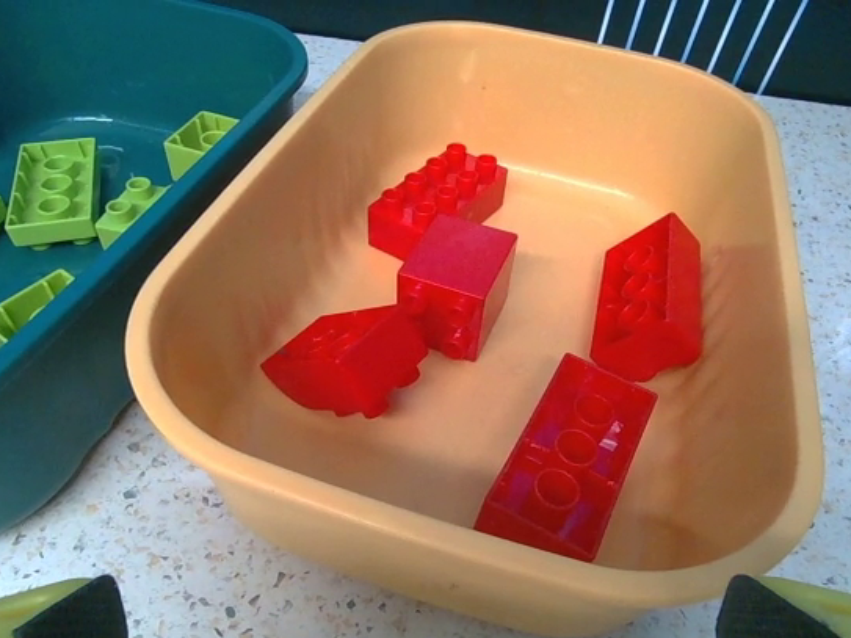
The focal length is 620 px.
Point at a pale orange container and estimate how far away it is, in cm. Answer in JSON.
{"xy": [380, 519], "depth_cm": 12.0}
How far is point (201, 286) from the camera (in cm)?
16.4
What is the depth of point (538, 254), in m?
0.263
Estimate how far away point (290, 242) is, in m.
0.208
